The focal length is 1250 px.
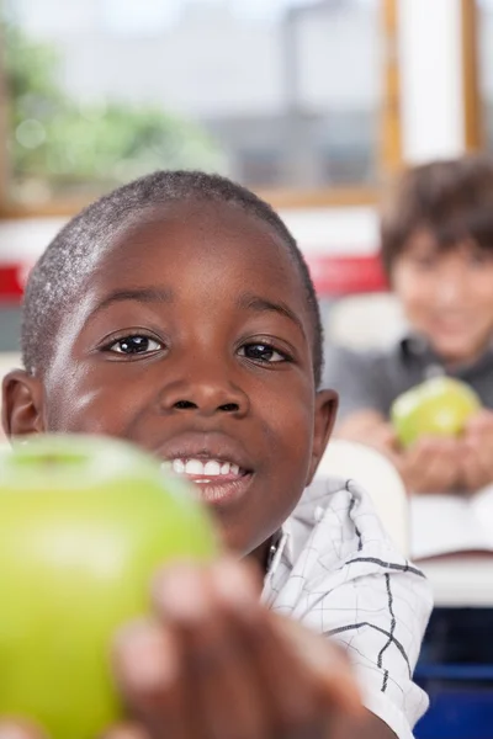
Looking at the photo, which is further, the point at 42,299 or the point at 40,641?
the point at 42,299

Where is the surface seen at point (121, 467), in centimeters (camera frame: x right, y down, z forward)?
(-4, 3, 38)

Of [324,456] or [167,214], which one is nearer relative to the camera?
[167,214]

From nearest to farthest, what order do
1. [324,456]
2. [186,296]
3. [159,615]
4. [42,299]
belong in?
[159,615], [186,296], [42,299], [324,456]

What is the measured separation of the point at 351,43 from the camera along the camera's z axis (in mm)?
4473

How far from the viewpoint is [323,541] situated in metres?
0.97

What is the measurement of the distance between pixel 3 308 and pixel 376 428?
236 cm

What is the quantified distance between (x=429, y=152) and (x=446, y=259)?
192 centimetres

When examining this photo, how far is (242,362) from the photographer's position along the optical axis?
2.70ft

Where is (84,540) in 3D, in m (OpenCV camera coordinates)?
(-0.05, 0.05, 0.36)

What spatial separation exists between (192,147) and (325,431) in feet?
11.6

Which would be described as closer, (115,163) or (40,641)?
(40,641)

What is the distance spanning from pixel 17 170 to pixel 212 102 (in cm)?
74

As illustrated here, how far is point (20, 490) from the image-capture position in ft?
1.21

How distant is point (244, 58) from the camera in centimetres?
450

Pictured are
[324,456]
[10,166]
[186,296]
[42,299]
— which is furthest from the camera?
[10,166]

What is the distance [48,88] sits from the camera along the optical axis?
14.9 ft

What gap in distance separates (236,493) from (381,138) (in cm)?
379

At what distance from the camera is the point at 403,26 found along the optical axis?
14.2 feet

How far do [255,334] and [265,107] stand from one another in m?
3.79

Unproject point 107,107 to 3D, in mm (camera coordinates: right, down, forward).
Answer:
(-502, -948, 4539)

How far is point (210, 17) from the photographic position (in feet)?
14.8

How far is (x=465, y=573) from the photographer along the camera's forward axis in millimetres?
1146
